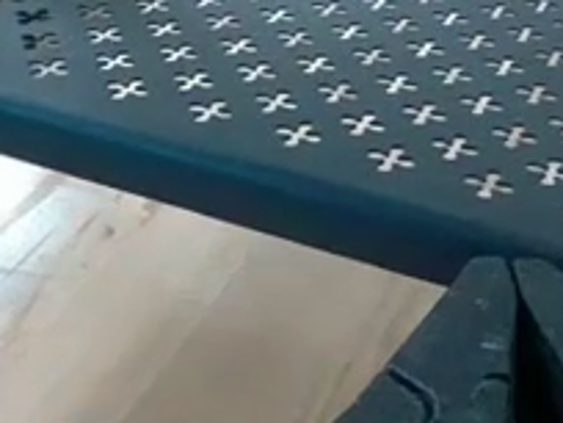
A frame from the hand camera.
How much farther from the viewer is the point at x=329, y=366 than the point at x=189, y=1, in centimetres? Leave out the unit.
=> 10.0
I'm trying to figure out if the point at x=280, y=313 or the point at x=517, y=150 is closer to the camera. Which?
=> point at x=517, y=150
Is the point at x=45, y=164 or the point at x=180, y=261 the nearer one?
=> point at x=45, y=164
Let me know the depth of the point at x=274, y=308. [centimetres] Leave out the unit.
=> 31.1
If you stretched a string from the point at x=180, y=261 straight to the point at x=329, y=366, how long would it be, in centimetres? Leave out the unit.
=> 7.4
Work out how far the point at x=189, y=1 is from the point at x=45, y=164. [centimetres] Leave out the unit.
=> 5.2
